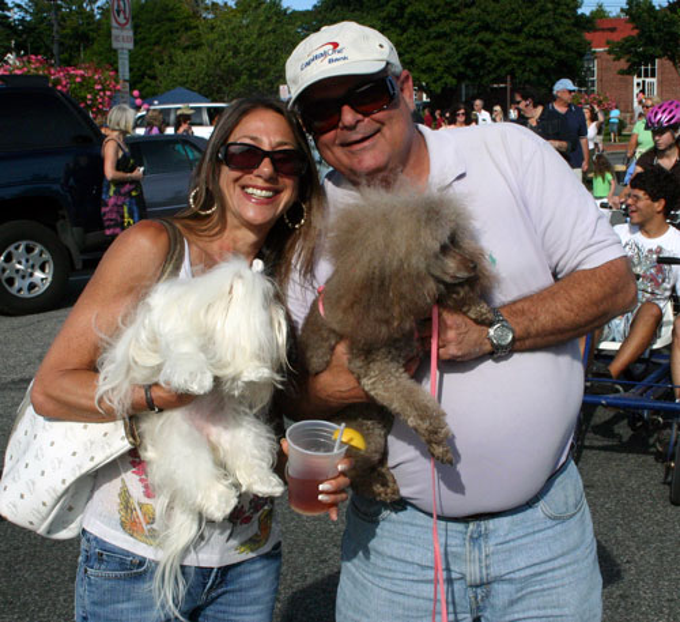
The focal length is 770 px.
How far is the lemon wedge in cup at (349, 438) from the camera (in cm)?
202.5
